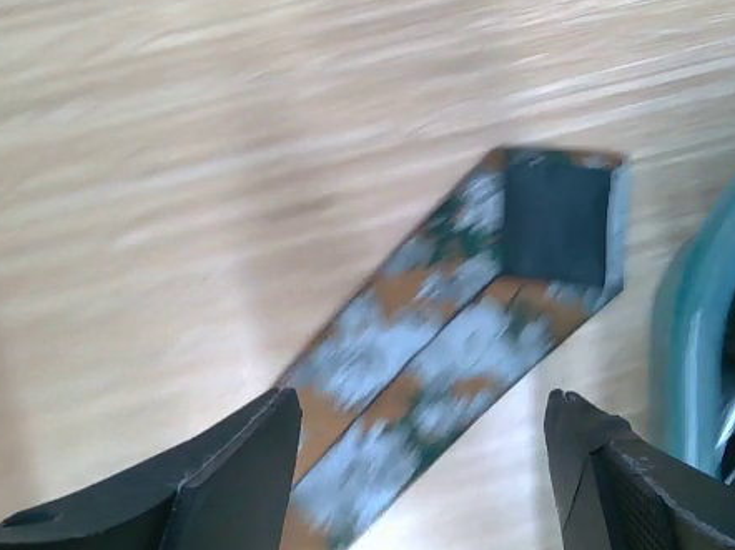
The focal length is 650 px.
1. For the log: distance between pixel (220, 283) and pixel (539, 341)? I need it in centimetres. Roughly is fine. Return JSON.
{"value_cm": 13}
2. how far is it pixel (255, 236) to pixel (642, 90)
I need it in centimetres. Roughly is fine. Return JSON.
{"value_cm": 17}
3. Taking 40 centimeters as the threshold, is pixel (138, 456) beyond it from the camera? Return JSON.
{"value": false}
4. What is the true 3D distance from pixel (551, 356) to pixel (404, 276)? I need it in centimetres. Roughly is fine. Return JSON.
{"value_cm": 7}
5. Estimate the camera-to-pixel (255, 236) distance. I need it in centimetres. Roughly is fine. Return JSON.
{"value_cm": 27}
